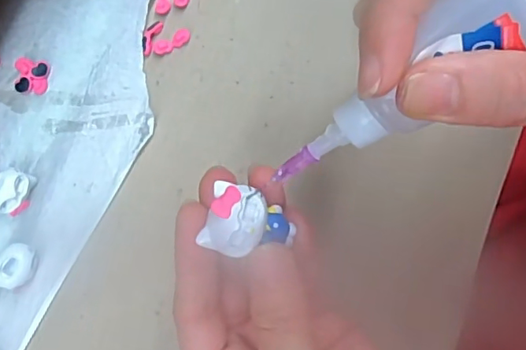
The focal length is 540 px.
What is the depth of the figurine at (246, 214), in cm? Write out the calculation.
Endpoints: (207, 211), (293, 239)
Real size: about 3.3 cm
Size in pixels = sqrt((293 - 207)^2 + (239 - 211)^2) = 90 px
Distance = focal length * real size / size in pixels = 540 * 3.3 / 90 = 19.8 cm
